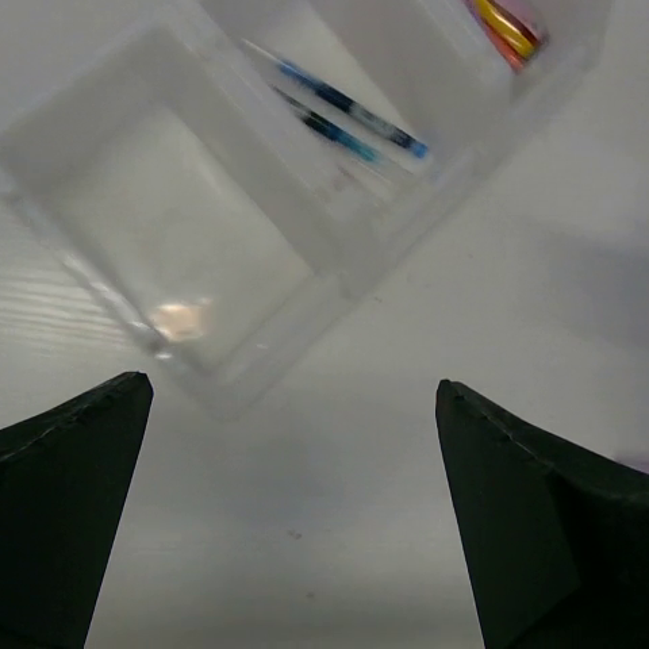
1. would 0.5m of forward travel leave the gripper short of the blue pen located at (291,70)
no
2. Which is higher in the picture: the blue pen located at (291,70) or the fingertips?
the blue pen located at (291,70)
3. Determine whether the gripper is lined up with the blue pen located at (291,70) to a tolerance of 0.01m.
no
